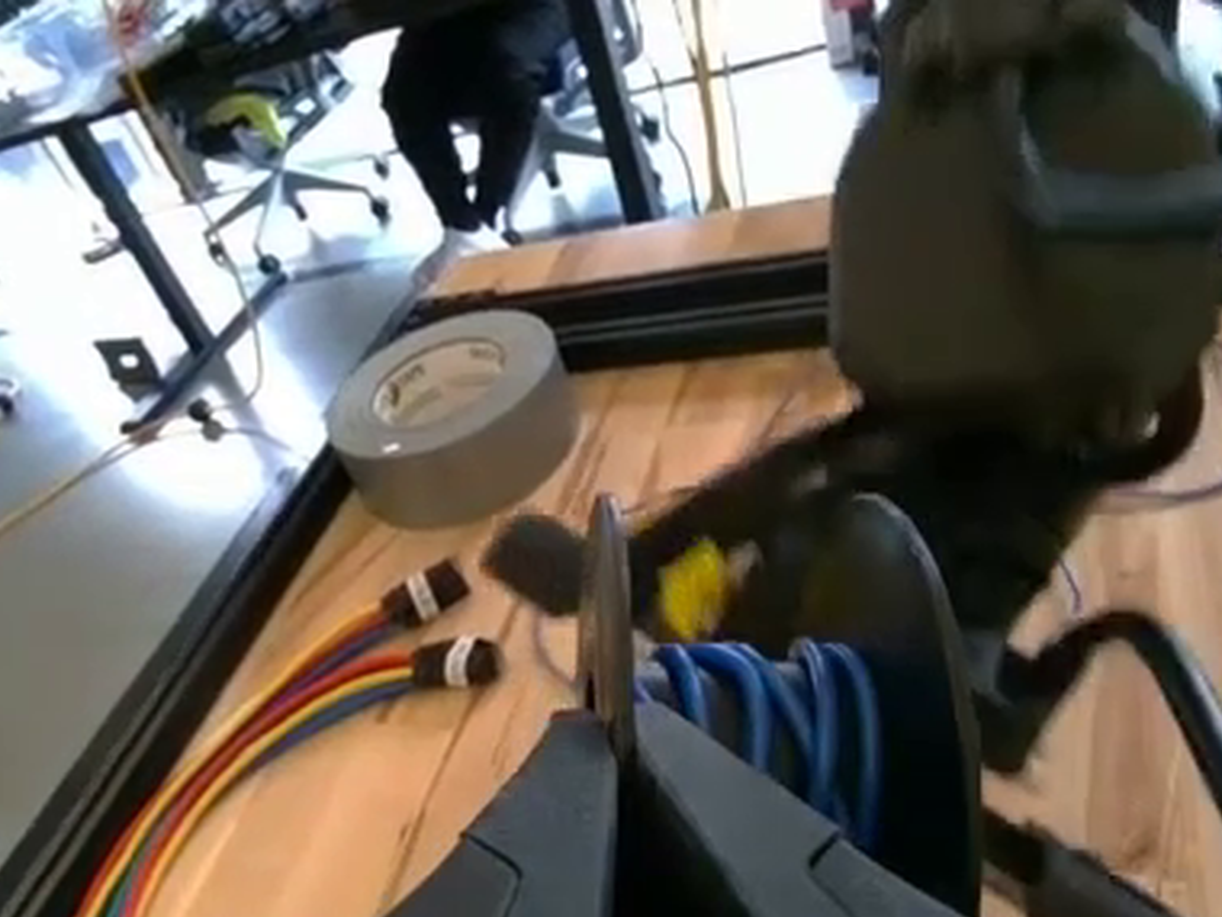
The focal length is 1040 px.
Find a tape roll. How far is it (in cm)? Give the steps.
Location: (451, 416)
Edge pixels: (350, 474), (560, 369)
Span in pixels = sqrt((560 - 350)^2 + (474 - 369)^2) = 235 px
True span ≈ 12.6 cm
Distance = focal length * true span / span in pixels = 1040 * 12.6 / 235 = 55.8 cm
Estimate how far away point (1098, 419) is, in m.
0.203
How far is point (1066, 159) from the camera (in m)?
0.177
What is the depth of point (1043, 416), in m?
0.201
